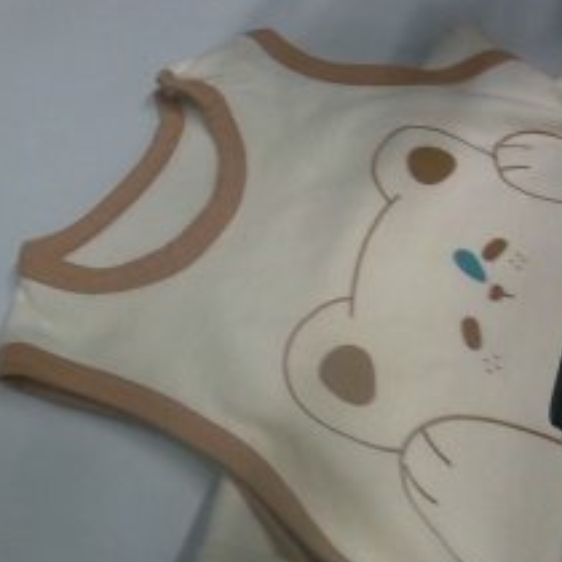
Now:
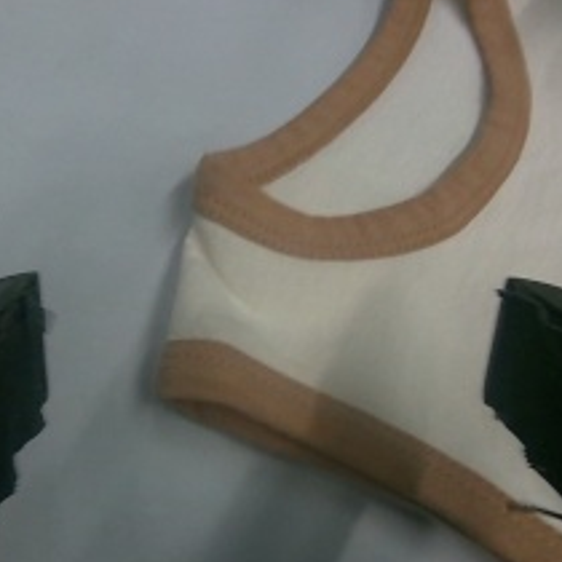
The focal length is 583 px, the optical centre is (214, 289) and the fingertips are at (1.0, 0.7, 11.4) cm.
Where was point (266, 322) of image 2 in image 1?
[61, 331]
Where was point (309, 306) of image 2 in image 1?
[87, 320]
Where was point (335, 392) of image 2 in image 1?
[98, 365]
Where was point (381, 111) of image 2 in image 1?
[146, 199]
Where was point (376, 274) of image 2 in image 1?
[131, 297]
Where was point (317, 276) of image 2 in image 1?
[95, 303]
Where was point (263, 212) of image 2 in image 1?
[64, 271]
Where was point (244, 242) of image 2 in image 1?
[50, 288]
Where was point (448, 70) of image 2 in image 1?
[195, 167]
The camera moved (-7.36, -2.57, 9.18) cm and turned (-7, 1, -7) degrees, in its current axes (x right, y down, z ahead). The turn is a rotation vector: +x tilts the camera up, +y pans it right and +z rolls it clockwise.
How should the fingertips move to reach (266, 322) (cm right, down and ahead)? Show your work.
In image 1: (61, 331)
Lens distortion: small
Corrected for the turn = (61, 331) rotated by (7, -1, 7) degrees = (50, 240)
Shift in x = 50 - 266 = -216 px
Pixels from centre = 50 - 214 = -164 px
Depth = (focal length * move right - pixels from centre * move ahead) / shift = (583 * (-7.36) - (-164) * 9.18) / (-216) = (-4290.88 - (-1505.52)) / (-216) = -2785.36 / (-216) = 12.9 cm
Right of the camera = (x - centre x) * depth / focal length = (266 - 214) * 12.9 / 583 = 1.2 cm
Down from the camera = (y - centre y) * depth / focal length = (322 - 289) * 12.9 / 583 = 0.7 cm
From the fingertips = (right, down, depth) - fingertips = (1.2, 0.7, 12.9) - (1.0, 0.7, 11.4) = (0.2, 0.0, 1.5) cm
Between the fingers? maybe
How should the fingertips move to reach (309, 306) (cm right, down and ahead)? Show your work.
In image 1: (87, 320)
Lens distortion: small
Corrected for the turn = (87, 320) rotated by (7, -1, 7) degrees = (77, 232)
Shift in x = 77 - 309 = -232 px
Pixels from centre = 77 - 214 = -137 px
Depth = (focal length * move right - pixels from centre * move ahead) / shift = (583 * (-7.36) - (-137) * 9.18) / (-232) = (-4290.88 - (-1257.66)) / (-232) = -3033.22 / (-232) = 13.1 cm
Right of the camera = (x - centre x) * depth / focal length = (309 - 214) * 13.1 / 583 = 2.1 cm
Down from the camera = (y - centre y) * depth / focal length = (306 - 289) * 13.1 / 583 = 0.4 cm
From the fingertips = (right, down, depth) - fingertips = (2.1, 0.4, 13.1) - (1.0, 0.7, 11.4) = (1.1, -0.3, 1.7) cm
Between the fingers? no
